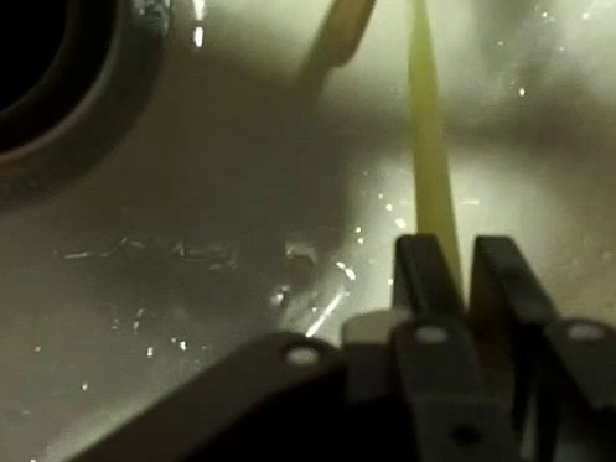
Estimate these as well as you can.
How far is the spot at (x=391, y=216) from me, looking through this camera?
287 mm.
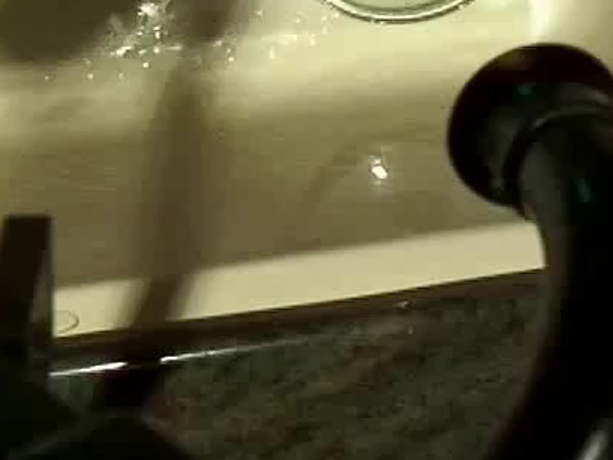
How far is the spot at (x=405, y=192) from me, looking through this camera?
554 mm.
